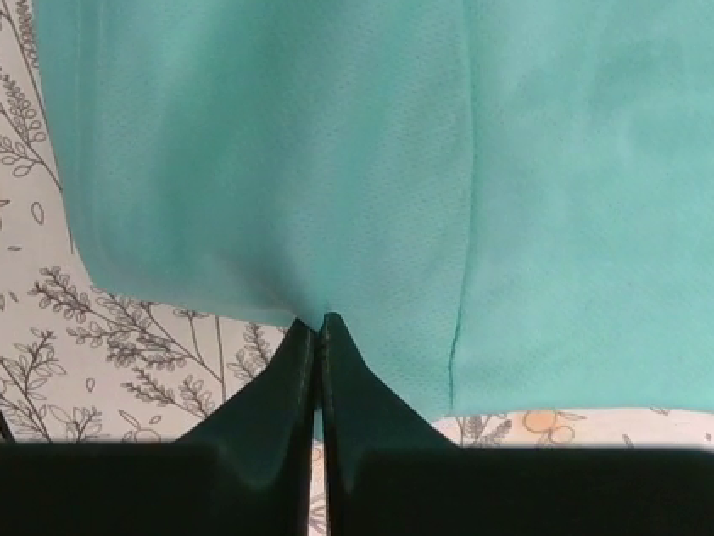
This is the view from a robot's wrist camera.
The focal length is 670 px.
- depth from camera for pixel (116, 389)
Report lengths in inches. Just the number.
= 8.3
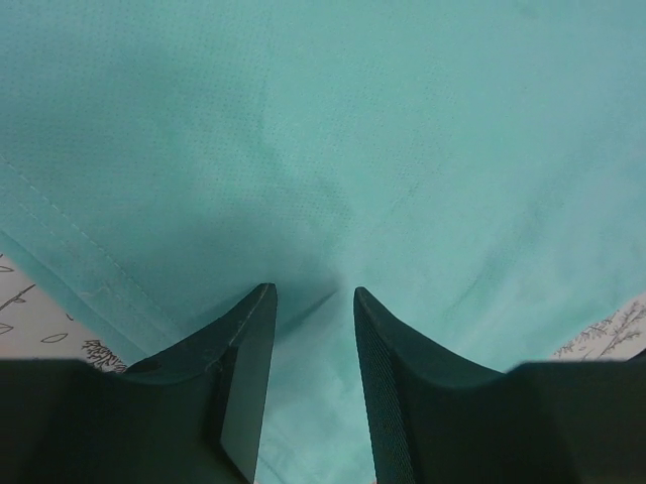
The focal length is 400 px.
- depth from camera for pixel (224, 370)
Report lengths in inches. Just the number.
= 3.0
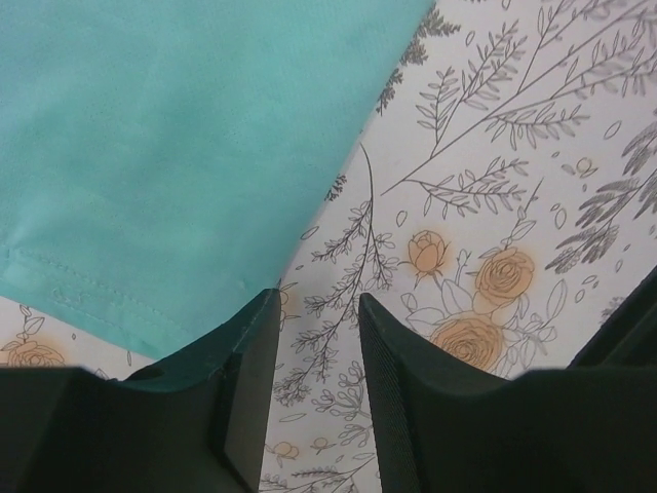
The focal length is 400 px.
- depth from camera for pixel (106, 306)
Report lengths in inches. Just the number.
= 6.9
